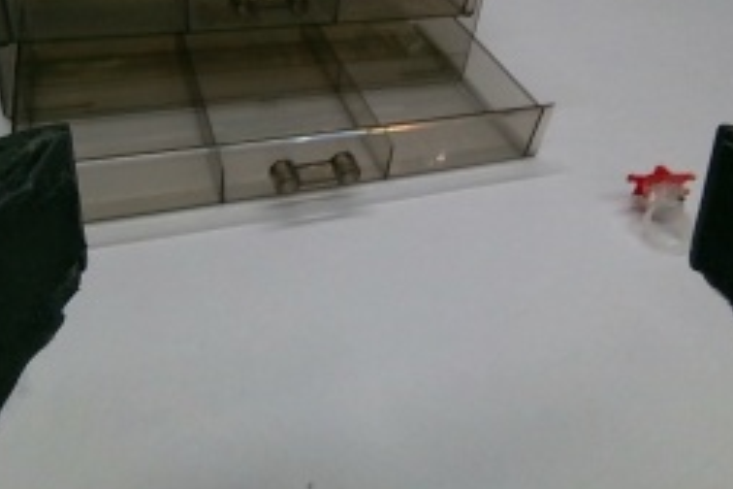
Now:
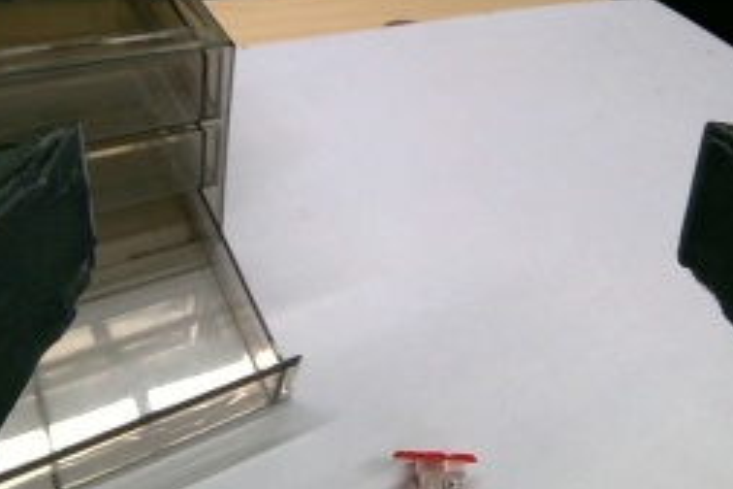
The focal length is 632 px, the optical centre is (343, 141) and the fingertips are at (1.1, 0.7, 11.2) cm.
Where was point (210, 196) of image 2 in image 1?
[466, 22]
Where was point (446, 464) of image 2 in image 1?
[671, 183]
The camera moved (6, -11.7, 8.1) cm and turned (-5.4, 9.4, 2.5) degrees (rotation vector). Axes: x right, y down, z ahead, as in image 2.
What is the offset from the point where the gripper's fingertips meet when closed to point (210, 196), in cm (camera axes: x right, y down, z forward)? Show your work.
Match in image 1: (466, 22)
Lens distortion: small
With the camera's turn undone = (466, 22) rotated by (5.4, -9.4, -2.5) degrees = (356, -41)
Shift in y = -41 - 196 = -237 px
Pixels from centre = -41 - 141 = -182 px
Depth = (focal length · move down - pixels from centre · move ahead) / shift = (632 · (-11.7) - (-182) · 8.1) / (-237) = (-7394.4 - (-1474.2)) / (-237) = -5920.2 / (-237) = 25.0 cm
Right of the camera = (x - centre x) · depth / focal length = (210 - 343) · 25.0 / 632 = -5.3 cm
Down from the camera = (y - centre y) · depth / focal length = (196 - 141) · 25.0 / 632 = 2.2 cm
From the fingertips = (right, down, depth) - fingertips = (-5.3, 2.2, 25.0) - (1.1, 0.7, 11.2) = (-6.4, 1.5, 13.8) cm
Between the fingers? no
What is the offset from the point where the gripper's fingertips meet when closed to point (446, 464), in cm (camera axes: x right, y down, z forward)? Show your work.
Match in image 1: (671, 183)
Lens distortion: small
With the camera's turn undone = (671, 183) rotated by (5.4, -9.4, -2.5) degrees = (549, 111)
Shift in y = 111 - 464 = -353 px
Pixels from centre = 111 - 141 = -30 px
Depth = (focal length · move down - pixels from centre · move ahead) / shift = (632 · (-11.7) - (-30) · 8.1) / (-353) = (-7394.4 - (-243)) / (-353) = -7151.4 / (-353) = 20.3 cm
Right of the camera = (x - centre x) · depth / focal length = (446 - 343) · 20.3 / 632 = 3.3 cm
Down from the camera = (y - centre y) · depth / focal length = (464 - 141) · 20.3 / 632 = 10.4 cm
From the fingertips = (right, down, depth) - fingertips = (3.3, 10.4, 20.3) - (1.1, 0.7, 11.2) = (2.2, 9.7, 9.1) cm
Between the fingers? no
